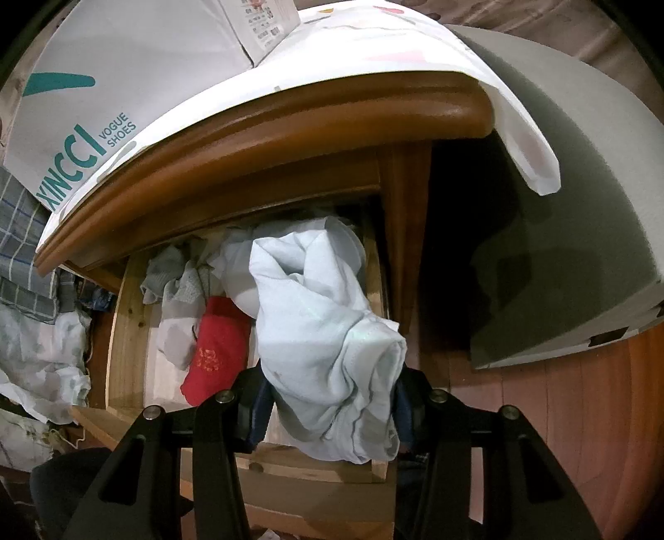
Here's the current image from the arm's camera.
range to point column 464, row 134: 7.2 centimetres
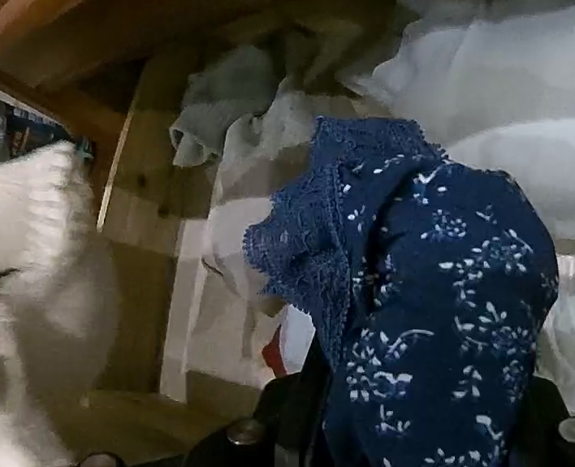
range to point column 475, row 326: 8.3 centimetres
